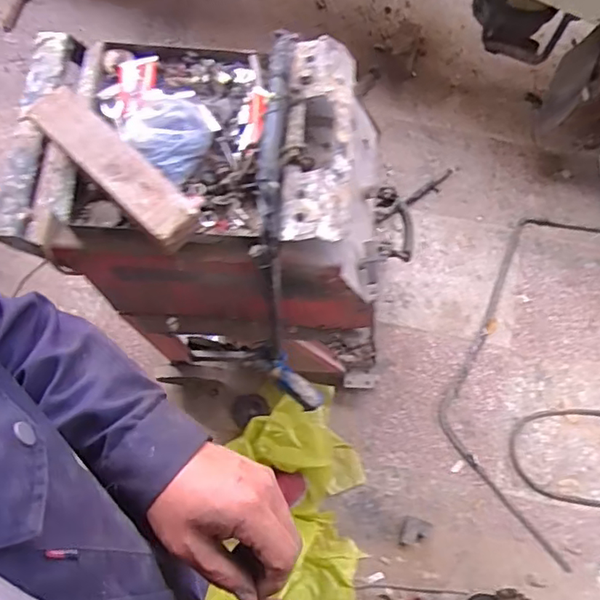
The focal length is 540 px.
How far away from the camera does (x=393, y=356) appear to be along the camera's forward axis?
1588 millimetres

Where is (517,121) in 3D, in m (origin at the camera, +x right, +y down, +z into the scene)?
(0.726, -0.597, 1.852)

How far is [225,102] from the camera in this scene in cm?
80.1

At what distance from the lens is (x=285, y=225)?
0.707m

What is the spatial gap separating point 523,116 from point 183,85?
1421 millimetres

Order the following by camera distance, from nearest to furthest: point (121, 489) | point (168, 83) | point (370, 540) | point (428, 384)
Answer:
1. point (121, 489)
2. point (168, 83)
3. point (370, 540)
4. point (428, 384)

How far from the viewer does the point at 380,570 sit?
1388mm

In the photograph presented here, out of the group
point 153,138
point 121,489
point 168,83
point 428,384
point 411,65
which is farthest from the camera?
point 411,65

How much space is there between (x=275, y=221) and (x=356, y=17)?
1.775 metres

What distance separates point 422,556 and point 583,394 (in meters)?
0.649

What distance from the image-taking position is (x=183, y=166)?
0.745 meters

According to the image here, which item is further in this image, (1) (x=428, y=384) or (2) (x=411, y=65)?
(2) (x=411, y=65)

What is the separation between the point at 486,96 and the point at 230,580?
6.330ft

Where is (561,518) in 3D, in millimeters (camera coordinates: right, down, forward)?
(696, 580, 1438)

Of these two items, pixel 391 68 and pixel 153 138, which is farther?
pixel 391 68

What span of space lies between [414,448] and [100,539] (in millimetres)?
1287

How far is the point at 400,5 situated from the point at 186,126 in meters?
1.891

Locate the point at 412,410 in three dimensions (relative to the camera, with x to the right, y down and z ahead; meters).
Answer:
(0.318, 0.312, 1.532)

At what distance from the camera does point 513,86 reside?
76.76 inches

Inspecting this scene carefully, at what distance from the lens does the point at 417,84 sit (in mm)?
1977

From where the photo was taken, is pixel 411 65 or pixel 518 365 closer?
pixel 518 365

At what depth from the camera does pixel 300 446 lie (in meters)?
1.401

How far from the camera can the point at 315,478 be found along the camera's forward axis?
1.420 metres
